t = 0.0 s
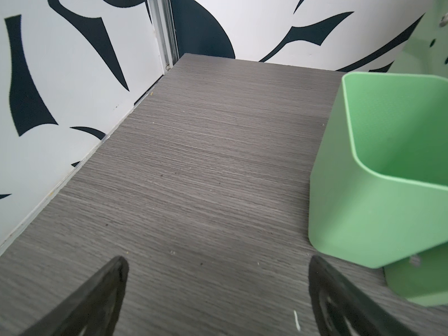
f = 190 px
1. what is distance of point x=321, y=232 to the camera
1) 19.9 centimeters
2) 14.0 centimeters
2)
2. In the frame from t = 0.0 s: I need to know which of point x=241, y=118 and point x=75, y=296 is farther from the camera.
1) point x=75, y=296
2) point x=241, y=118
2)
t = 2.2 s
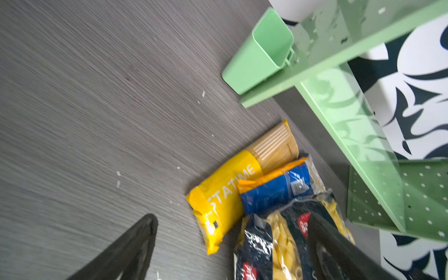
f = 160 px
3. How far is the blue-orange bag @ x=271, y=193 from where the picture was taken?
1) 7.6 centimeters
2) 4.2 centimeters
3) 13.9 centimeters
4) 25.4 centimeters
4)
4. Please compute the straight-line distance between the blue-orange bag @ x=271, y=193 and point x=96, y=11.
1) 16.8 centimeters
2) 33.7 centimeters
2)
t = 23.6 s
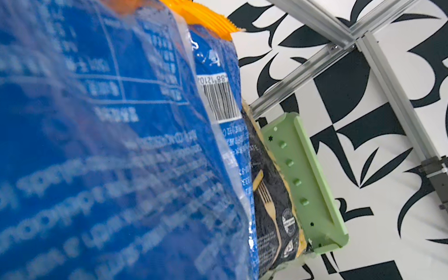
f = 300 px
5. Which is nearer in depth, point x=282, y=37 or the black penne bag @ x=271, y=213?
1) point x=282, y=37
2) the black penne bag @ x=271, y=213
2)
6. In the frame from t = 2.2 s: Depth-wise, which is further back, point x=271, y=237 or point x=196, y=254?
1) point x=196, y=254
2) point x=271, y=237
1)
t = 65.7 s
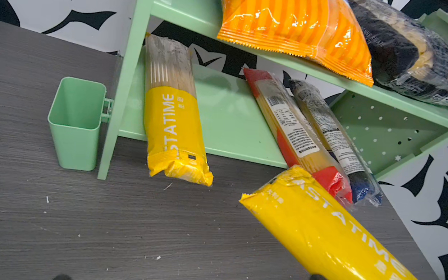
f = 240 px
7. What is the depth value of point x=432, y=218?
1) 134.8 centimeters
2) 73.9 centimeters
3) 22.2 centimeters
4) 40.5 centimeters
2)
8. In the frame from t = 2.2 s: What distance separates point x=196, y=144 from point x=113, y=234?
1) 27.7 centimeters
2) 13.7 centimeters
2)
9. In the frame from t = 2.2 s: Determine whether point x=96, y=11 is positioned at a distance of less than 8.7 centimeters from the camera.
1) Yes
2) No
2)
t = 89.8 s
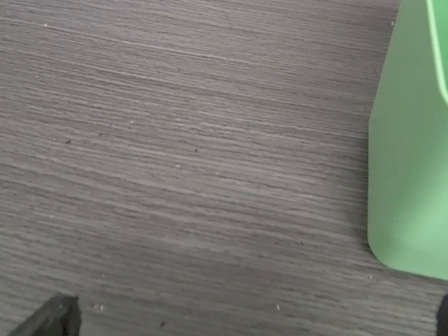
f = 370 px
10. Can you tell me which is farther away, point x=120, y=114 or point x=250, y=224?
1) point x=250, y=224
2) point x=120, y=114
2)
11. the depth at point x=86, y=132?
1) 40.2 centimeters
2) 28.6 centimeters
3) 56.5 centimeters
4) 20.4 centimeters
4)
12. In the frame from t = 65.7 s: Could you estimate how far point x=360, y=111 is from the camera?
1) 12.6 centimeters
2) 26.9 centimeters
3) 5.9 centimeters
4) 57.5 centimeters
4)
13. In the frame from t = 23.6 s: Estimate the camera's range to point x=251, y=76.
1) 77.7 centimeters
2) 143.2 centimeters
1)
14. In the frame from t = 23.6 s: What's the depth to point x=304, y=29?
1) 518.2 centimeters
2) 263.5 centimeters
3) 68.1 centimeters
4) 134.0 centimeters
3)
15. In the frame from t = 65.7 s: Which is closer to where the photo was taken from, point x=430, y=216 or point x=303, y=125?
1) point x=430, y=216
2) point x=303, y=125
2)
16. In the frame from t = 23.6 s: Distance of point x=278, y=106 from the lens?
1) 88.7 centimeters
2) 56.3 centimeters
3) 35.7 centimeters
1)
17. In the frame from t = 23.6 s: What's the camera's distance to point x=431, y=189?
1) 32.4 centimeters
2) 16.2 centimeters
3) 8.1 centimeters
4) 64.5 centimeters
4)
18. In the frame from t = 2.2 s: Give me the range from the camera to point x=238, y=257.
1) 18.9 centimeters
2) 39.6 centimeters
1)
